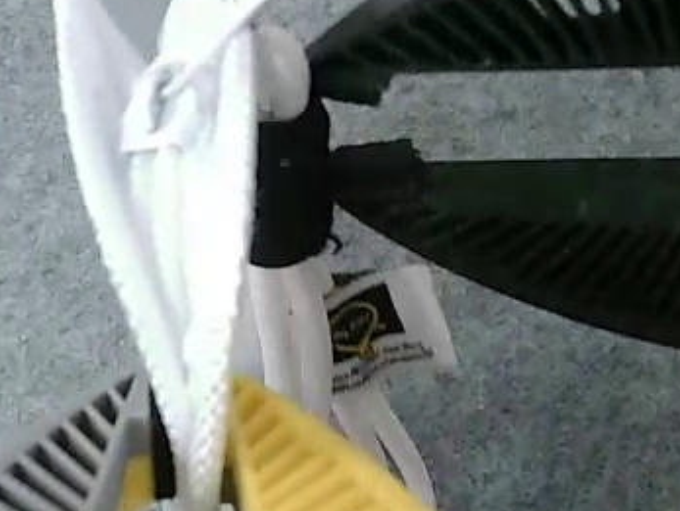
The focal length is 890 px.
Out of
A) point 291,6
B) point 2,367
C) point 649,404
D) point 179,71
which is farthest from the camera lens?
point 291,6

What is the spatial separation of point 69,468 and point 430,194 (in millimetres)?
73

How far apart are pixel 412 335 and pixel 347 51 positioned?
2.68 inches

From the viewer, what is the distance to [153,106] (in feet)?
0.409

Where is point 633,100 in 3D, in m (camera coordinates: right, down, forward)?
(0.108, -0.058, 0.351)

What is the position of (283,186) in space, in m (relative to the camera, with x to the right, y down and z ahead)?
(-0.009, -0.011, 0.146)

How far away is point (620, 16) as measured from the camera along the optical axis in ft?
0.423

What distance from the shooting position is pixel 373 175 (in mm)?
148

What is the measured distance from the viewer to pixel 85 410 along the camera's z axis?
11.3cm

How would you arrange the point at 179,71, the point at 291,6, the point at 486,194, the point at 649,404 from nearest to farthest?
the point at 179,71 < the point at 486,194 < the point at 649,404 < the point at 291,6

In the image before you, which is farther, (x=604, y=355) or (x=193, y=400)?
(x=604, y=355)

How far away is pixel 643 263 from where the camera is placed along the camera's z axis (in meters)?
0.143

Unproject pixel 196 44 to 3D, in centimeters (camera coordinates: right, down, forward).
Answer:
(-2.0, -3.0, 12.5)

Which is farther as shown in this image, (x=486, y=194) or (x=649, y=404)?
(x=649, y=404)

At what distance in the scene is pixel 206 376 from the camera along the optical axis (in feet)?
0.376

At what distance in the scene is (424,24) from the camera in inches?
5.25

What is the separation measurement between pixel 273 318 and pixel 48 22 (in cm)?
31.2

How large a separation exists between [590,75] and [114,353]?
0.695 ft

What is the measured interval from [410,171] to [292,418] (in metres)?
0.049

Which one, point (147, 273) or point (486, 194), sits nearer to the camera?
point (147, 273)

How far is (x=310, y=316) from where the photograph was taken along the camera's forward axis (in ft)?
0.539

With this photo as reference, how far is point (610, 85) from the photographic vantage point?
0.355m
